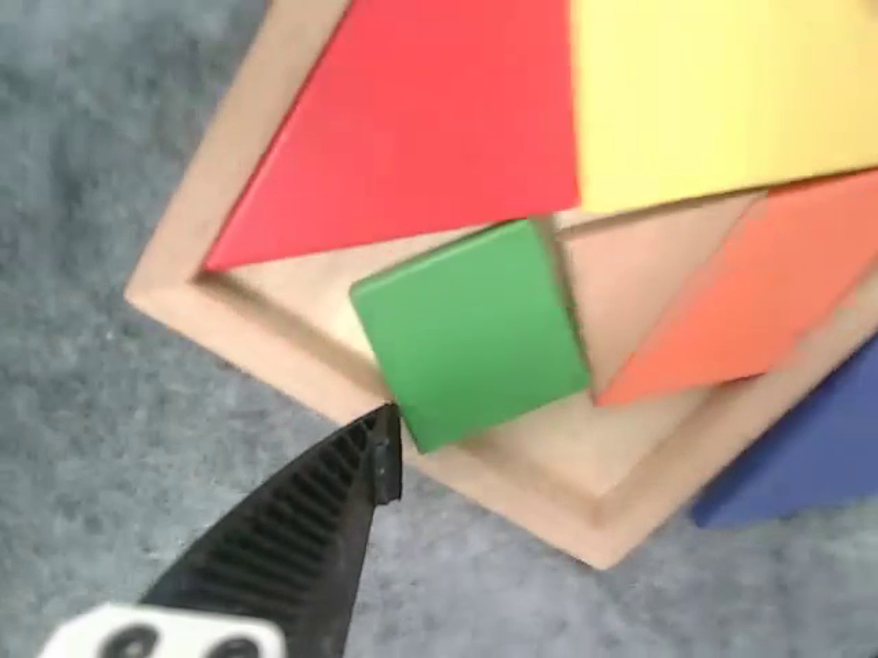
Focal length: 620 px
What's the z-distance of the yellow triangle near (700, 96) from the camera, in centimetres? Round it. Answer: That's 11 centimetres.
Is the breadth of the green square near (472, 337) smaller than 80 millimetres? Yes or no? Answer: Yes.
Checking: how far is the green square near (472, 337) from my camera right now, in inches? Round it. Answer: The depth is 5 inches.
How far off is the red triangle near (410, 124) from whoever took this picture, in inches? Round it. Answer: About 4 inches from the camera.
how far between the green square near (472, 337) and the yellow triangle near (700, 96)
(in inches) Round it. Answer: Somewhere around 2 inches.
